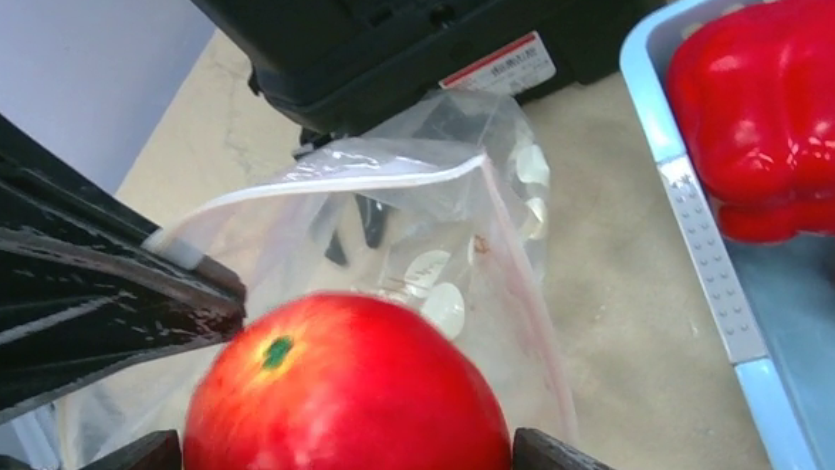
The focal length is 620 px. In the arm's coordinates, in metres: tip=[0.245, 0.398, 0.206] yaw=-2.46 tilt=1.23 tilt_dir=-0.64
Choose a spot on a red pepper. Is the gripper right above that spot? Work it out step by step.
Red pepper: pixel (780, 77)
Going straight down, the gripper lands at: (340, 442)
Offset right in the image: about 0.117 m
Offset up in the image: about 0.122 m
Image right, in the arm's axes = (cos(yaw), sin(yaw)) = (cos(-2.46), sin(-2.46)) = (-0.777, -0.630)
Image up, in the arm's axes = (-sin(yaw), cos(yaw)) = (0.630, -0.777)
Move = offset right * image right + offset up * image up = 0.117 * (-0.777, -0.630) + 0.122 * (0.630, -0.777) = (-0.014, -0.169) m
Target = tip + move = (0.245, 0.398) + (-0.014, -0.169) = (0.231, 0.229) m
Length of the move = sqrt((-0.014)^2 + (-0.169)^2) = 0.170 m
Lined up (within 0.02 m)? 0.170 >= 0.02, so no
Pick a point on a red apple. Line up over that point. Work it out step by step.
Red apple: pixel (350, 439)
Going straight down, the gripper lands at: (340, 442)
Offset right in the image: about 0.019 m
Offset up in the image: about -0.005 m
Image right, in the arm's axes = (cos(yaw), sin(yaw)) = (cos(-2.46), sin(-2.46)) = (-0.777, -0.630)
Image up, in the arm's axes = (-sin(yaw), cos(yaw)) = (0.630, -0.777)
Move = offset right * image right + offset up * image up = 0.019 * (-0.777, -0.630) + (-0.005) * (0.630, -0.777) = (-0.018, -0.008) m
Target = tip + move = (0.245, 0.398) + (-0.018, -0.008) = (0.227, 0.390) m
Length of the move = sqrt((-0.018)^2 + (-0.008)^2) = 0.01970 m
Lined up before moving (within 0.02 m)? 0.01970 < 0.02, so yes
